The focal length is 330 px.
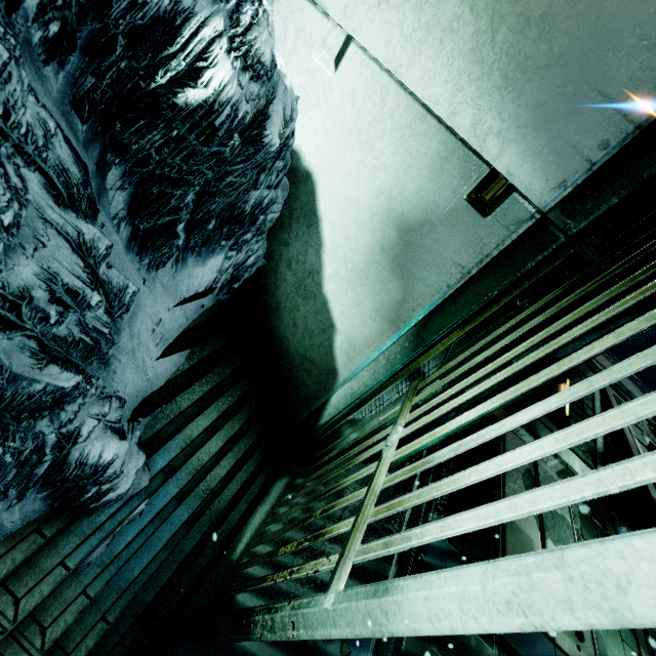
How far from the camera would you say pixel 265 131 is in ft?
4.10

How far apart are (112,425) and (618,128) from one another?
7.64 ft

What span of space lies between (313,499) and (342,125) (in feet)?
6.78

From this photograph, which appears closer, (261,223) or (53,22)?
(53,22)

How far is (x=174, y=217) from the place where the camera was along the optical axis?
129 centimetres

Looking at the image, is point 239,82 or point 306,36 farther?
point 306,36

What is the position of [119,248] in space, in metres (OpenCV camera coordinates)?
(-0.78, -0.30, 1.22)

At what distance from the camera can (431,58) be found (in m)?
1.40

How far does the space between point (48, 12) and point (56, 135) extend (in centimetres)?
23

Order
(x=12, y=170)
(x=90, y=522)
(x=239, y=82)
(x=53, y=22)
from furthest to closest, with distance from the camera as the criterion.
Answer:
(x=90, y=522)
(x=239, y=82)
(x=53, y=22)
(x=12, y=170)

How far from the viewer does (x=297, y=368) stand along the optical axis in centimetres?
254

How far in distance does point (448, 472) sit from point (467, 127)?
3.79m

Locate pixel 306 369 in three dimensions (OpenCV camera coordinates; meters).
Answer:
(-0.16, 0.32, 2.50)

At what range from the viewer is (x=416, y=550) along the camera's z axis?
311cm

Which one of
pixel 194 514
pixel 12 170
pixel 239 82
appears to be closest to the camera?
pixel 12 170

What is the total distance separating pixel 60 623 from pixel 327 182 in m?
2.38

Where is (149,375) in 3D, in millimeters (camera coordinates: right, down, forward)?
(-898, 239, 1647)

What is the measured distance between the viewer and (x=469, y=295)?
175 cm

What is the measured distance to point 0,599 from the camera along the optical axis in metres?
1.24

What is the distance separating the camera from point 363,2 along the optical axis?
1.42 metres

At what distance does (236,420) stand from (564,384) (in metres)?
7.63

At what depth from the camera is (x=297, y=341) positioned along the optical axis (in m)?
2.42

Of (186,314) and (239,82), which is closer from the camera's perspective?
(239,82)
